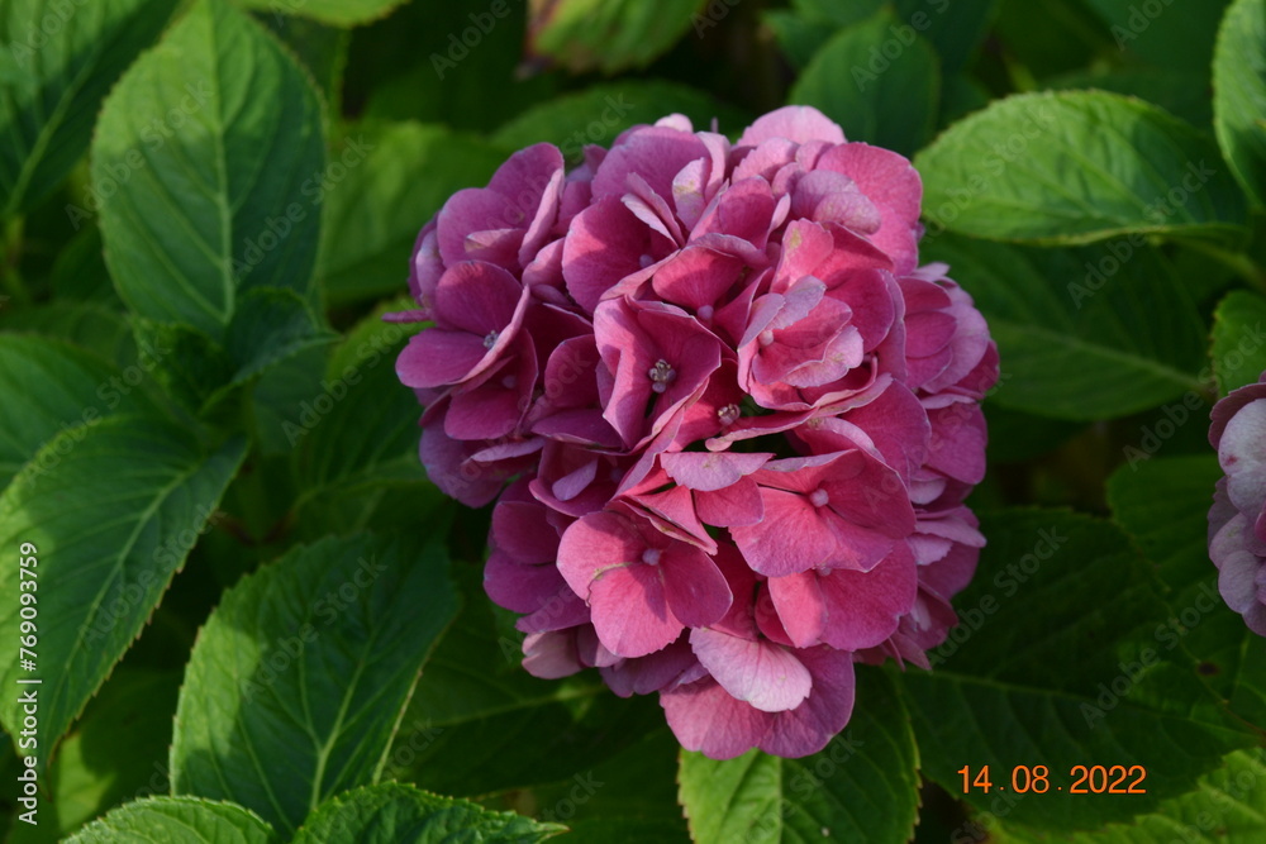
Estimate the distance from the camera to the magenta petal at [752, 670]. A rough figure will do. Answer in a sentence. The photo places the magenta petal at [752, 670] at a depth of 40cm.
Estimate the distance from the camera to the pink hydrangea bloom at [710, 416]. A rough figure will do. Answer in a sentence. The photo places the pink hydrangea bloom at [710, 416] at a depth of 40cm.
Determine the physical width of the pink hydrangea bloom at [710, 416]. A rough figure will do. Answer in a sentence. The true width of the pink hydrangea bloom at [710, 416] is 16cm.
What does the magenta petal at [752, 670] measure lengthwise? A rough figure will do. Answer in a sentence. Tip to tip, the magenta petal at [752, 670] measures about 3cm.
